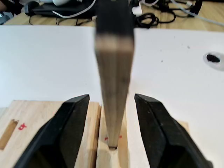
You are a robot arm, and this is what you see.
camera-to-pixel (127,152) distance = 11.6 centimeters.
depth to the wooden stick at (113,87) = 5.2 centimeters.
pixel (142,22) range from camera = 33.9 centimeters.
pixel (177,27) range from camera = 33.4 centimeters.
